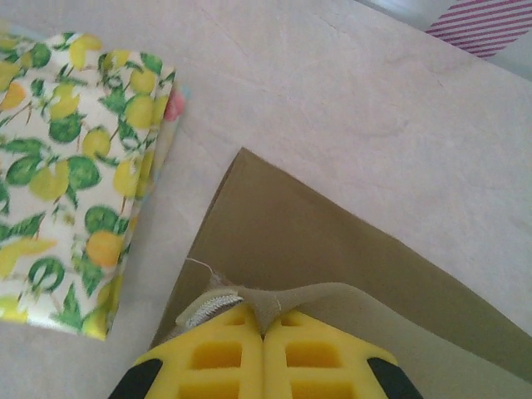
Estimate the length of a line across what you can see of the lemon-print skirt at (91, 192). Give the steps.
Physical size ≈ 19.1 cm
Opposite edges: (91, 36), (91, 336)
Size in pixels = 336 - 36 = 300 px
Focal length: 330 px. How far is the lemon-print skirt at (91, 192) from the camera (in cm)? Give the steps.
Distance = focal length · physical size / size in pixels = 330 · 19.1 / 300 = 21.0 cm
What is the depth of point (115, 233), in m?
0.193
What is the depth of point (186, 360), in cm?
6.4
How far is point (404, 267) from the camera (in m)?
0.307
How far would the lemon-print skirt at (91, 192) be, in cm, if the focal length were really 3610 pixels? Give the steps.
Distance = focal length · physical size / size in pixels = 3610 · 19.1 / 300 = 229.8 cm
